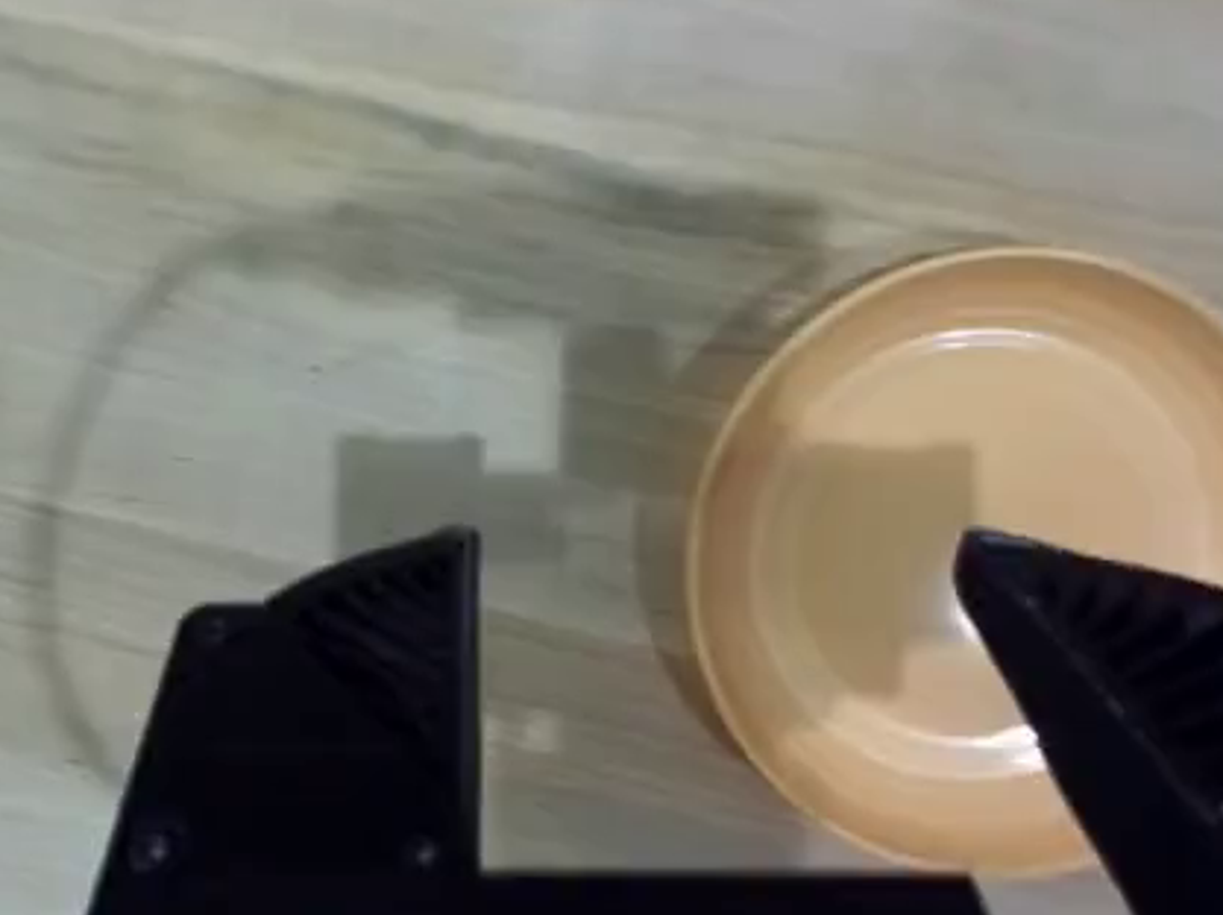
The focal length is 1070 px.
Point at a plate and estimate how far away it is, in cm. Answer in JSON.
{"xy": [1019, 391], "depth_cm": 31.2}
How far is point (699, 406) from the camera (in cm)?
32.0
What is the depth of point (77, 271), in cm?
32.3
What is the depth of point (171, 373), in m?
0.324
